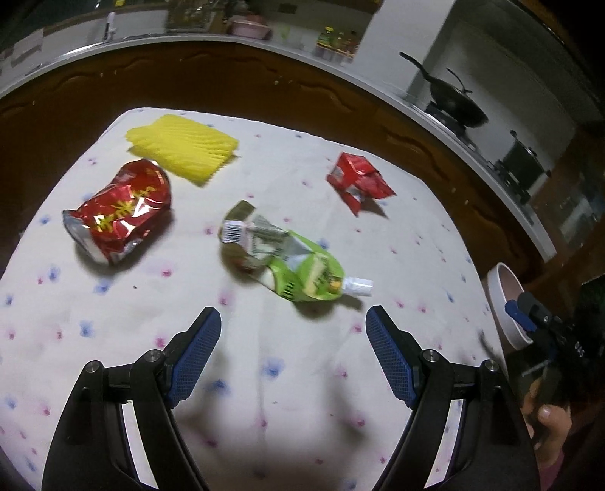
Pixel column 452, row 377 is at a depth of six centimetres.
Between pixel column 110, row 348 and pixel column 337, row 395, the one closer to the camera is pixel column 110, row 348.
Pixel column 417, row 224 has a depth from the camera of thirty-four centimetres.
